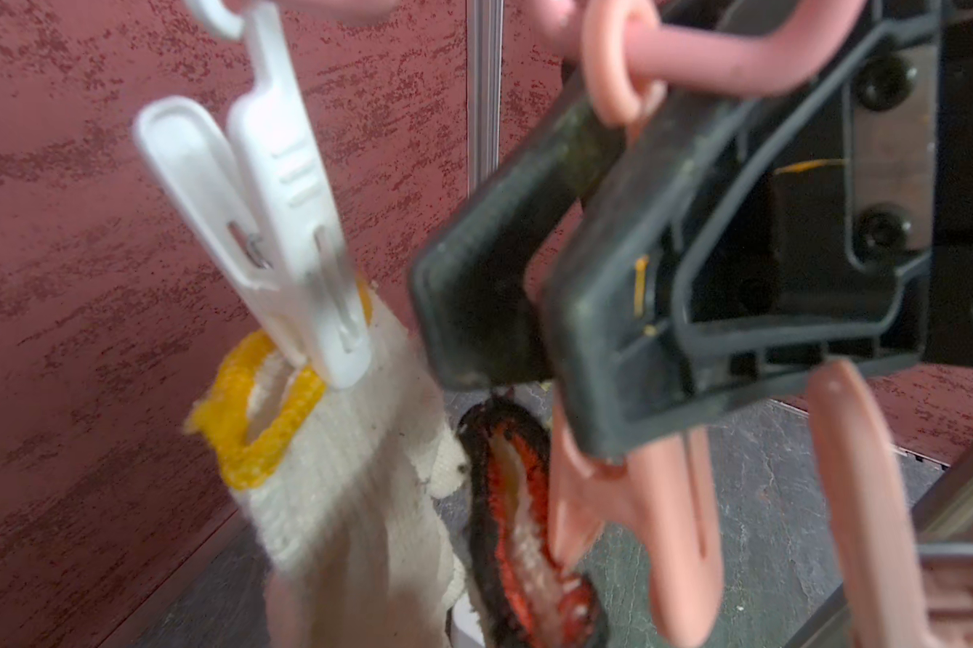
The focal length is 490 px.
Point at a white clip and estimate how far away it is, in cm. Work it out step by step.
Position in the image: (273, 185)
Edge pixels: (161, 185), (315, 141)
Apparent size = √((315 - 161)² + (185 - 141)²) = 160 px
Actual size ≈ 2.3 cm
Distance = focal length · actual size / apparent size = 490 · 2.3 / 160 = 7.0 cm
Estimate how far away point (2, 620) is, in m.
0.32
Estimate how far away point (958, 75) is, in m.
0.08
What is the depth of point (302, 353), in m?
0.09
